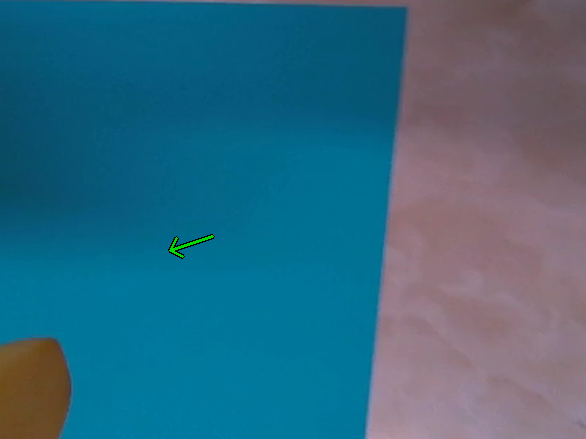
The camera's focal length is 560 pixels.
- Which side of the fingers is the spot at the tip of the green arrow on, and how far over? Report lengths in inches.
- Left: 2.4 inches
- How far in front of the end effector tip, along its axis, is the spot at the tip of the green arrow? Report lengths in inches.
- Approx. 3.9 inches
